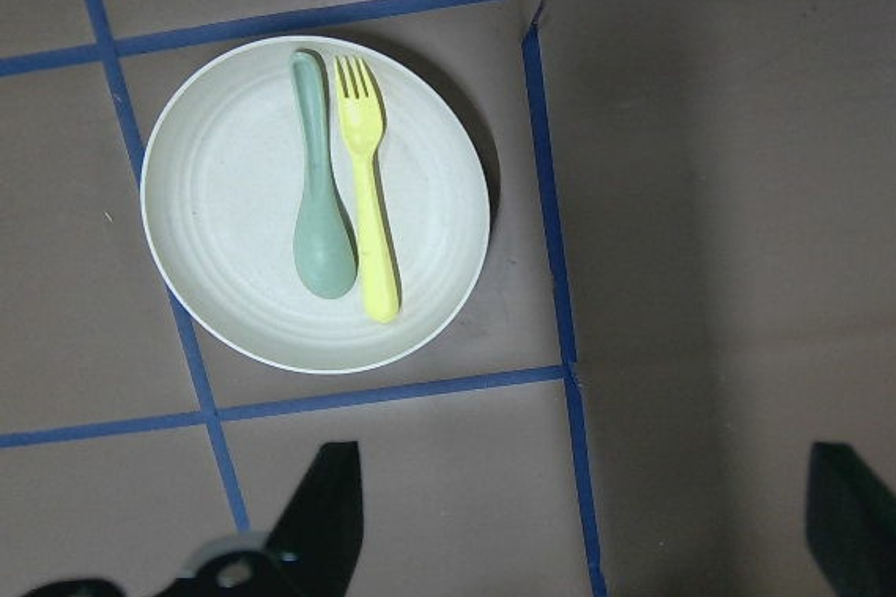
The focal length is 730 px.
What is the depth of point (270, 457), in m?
0.494
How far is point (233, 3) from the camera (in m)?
0.416
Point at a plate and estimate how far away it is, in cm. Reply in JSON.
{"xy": [222, 177], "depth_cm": 44.1}
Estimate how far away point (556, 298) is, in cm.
46.4
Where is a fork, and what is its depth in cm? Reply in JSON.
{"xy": [362, 122], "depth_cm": 42.0}
